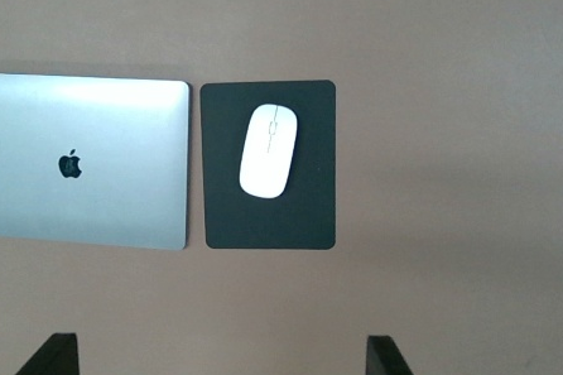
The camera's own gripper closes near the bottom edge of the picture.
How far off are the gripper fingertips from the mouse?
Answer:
Estimated at 16.9 inches.
